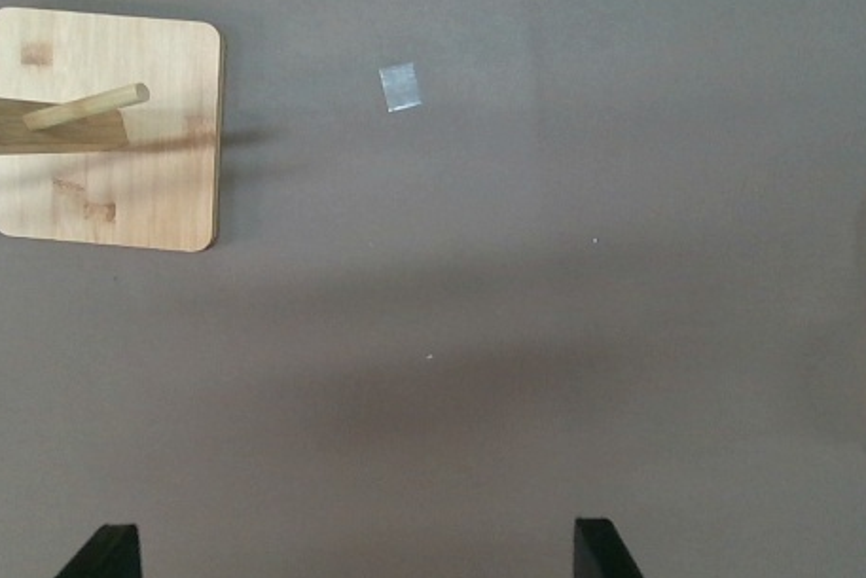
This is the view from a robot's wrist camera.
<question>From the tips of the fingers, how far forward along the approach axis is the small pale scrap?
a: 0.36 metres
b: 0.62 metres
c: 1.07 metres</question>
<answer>a: 0.36 metres</answer>
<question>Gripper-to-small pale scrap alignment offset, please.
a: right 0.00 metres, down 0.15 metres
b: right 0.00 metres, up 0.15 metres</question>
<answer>b: right 0.00 metres, up 0.15 metres</answer>
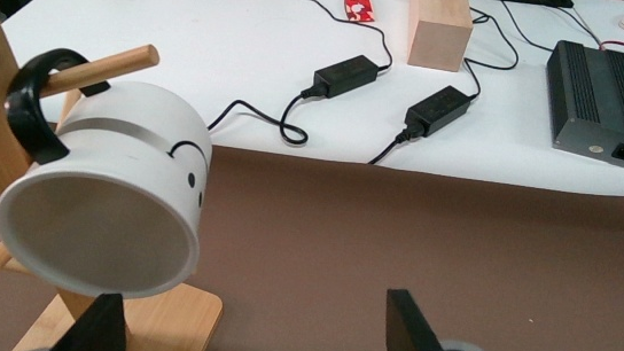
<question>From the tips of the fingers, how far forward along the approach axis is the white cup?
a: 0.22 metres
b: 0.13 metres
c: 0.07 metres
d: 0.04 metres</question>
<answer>c: 0.07 metres</answer>
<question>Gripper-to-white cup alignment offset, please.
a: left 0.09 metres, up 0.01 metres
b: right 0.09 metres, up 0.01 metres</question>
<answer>a: left 0.09 metres, up 0.01 metres</answer>
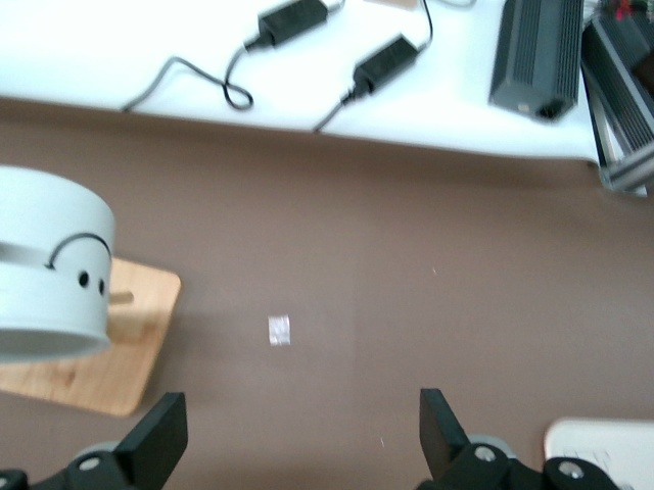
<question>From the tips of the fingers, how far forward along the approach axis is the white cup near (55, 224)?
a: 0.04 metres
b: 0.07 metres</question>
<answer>a: 0.04 metres</answer>
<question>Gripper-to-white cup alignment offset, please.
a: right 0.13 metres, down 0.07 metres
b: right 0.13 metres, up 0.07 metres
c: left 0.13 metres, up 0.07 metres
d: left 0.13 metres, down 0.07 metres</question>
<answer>c: left 0.13 metres, up 0.07 metres</answer>
